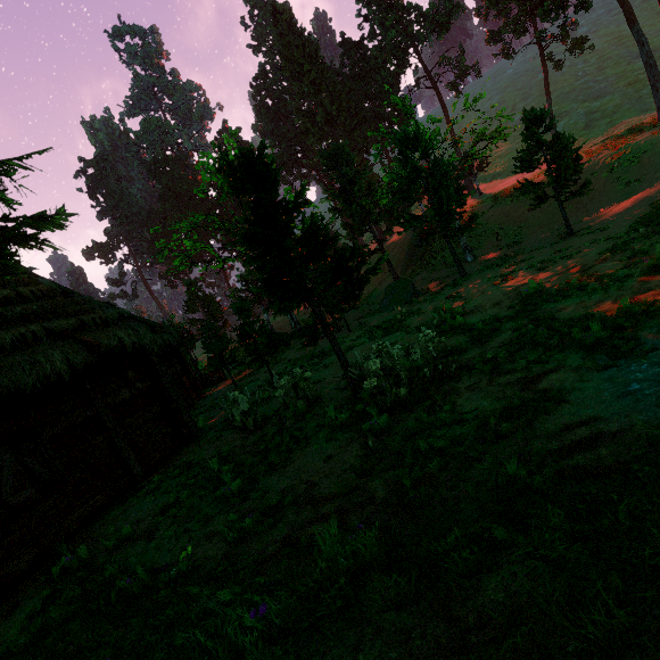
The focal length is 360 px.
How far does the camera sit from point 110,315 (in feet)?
32.8

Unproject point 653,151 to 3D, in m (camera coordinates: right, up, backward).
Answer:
(18.31, 10.03, -20.15)

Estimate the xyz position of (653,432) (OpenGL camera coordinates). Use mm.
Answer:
(2944, -938, -3190)

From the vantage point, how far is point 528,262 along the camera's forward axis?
15577 millimetres

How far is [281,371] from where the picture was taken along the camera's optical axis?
58.5 ft

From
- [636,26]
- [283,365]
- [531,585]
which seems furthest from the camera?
[636,26]

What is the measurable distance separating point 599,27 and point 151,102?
92841 mm

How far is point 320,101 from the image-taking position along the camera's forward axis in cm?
4608

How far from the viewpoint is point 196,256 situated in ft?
191

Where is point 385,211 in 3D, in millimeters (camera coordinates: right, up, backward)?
(5025, 10622, -32725)

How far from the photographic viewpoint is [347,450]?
237 inches

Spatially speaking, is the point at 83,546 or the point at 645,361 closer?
the point at 645,361

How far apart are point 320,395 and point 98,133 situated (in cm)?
9246

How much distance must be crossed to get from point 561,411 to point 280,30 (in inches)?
2255

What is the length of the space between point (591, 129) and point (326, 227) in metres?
50.5

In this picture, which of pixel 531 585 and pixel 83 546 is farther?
pixel 83 546

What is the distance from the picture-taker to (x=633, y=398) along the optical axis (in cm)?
380

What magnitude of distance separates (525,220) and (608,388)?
25977mm

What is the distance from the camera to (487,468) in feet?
12.4

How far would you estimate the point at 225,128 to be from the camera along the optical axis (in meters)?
59.2

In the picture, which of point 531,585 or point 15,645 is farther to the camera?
point 15,645

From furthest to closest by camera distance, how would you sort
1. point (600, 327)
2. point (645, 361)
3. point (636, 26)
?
point (636, 26)
point (600, 327)
point (645, 361)

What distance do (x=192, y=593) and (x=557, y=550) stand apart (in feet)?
12.3
